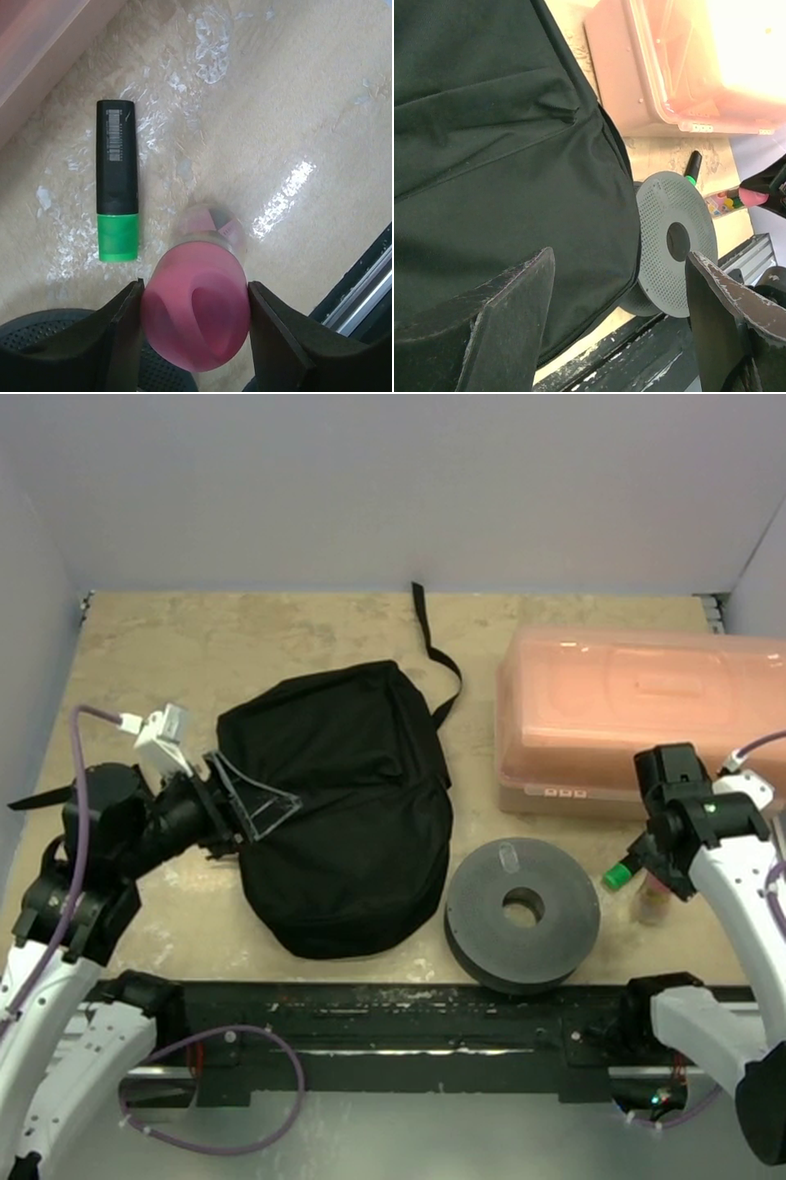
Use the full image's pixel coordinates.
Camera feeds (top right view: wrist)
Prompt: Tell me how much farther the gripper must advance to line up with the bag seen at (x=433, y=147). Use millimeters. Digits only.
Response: 122

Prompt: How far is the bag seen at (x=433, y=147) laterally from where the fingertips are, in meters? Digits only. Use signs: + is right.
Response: -0.145

